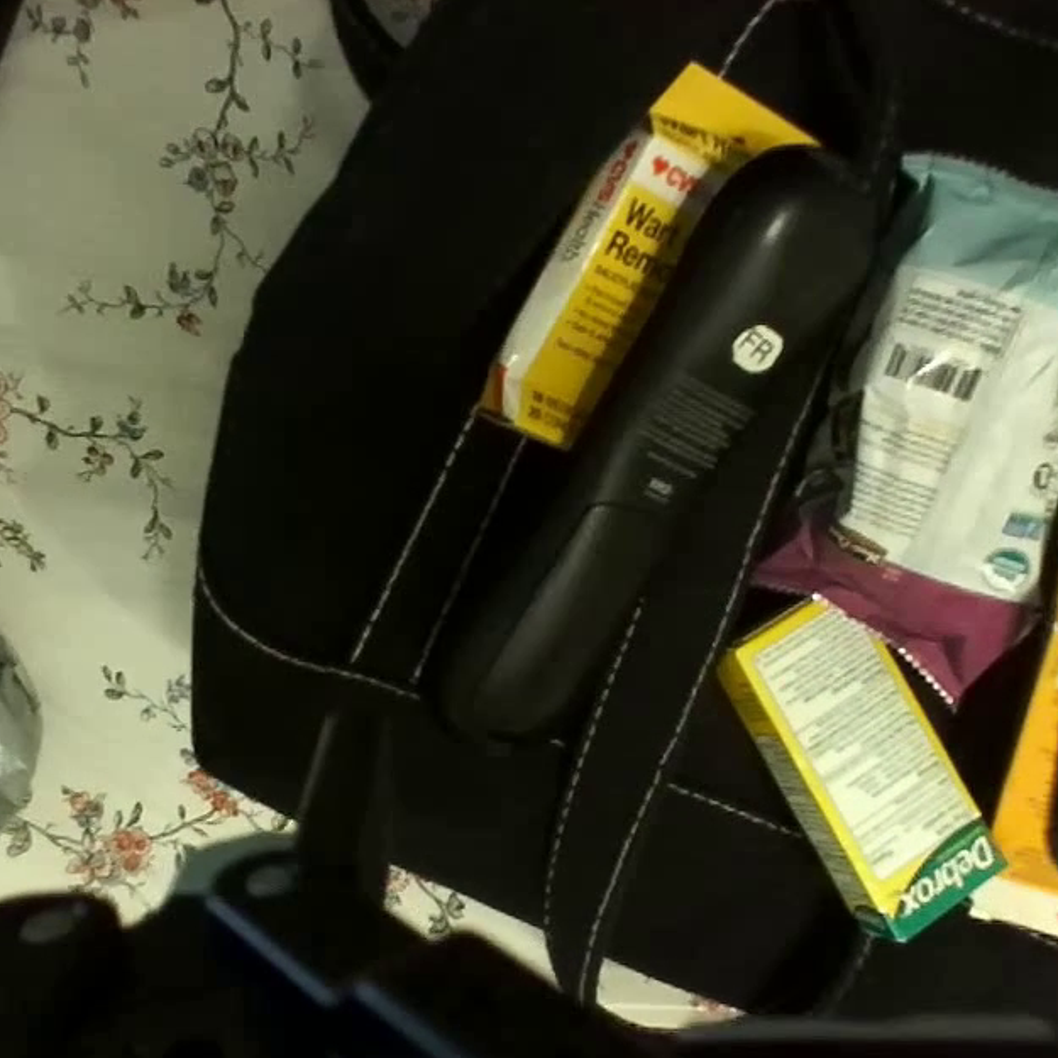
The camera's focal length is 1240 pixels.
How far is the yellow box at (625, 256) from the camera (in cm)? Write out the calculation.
Actual span ≈ 11.7 cm
Opposite edges: (495, 416), (754, 100)
Span in pixels = √((754 − 495)² + (416 − 100)²) = 409 px
Distance from the camera = focal length × actual span / span in pixels = 1240 × 11.7 / 409 = 35.5 cm
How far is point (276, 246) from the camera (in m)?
0.441
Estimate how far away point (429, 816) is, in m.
0.393
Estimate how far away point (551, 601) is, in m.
0.355
